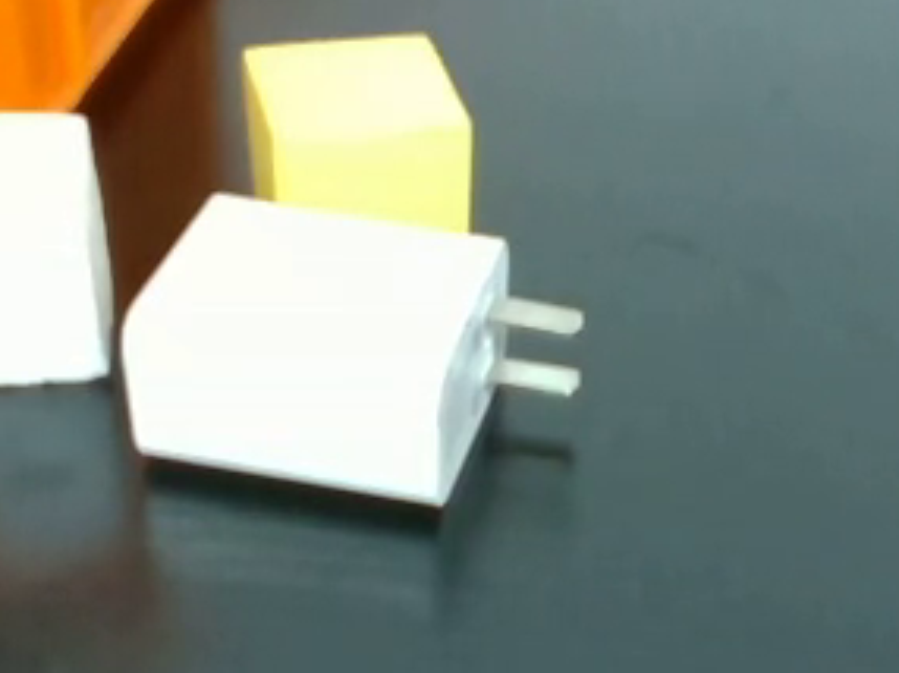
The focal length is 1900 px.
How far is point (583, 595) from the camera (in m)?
0.317
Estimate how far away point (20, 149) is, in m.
0.346
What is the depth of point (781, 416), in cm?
36.1
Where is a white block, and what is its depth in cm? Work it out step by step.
Position in the image: (4, 180)
Opposite edges: (0, 114), (18, 384)
Span in pixels = sqrt((18 - 0)**2 + (384 - 114)**2) = 271 px
Real span ~ 5.0 cm
Distance from the camera = focal length * real span / span in pixels = 1900 * 5.0 / 271 = 35.1 cm
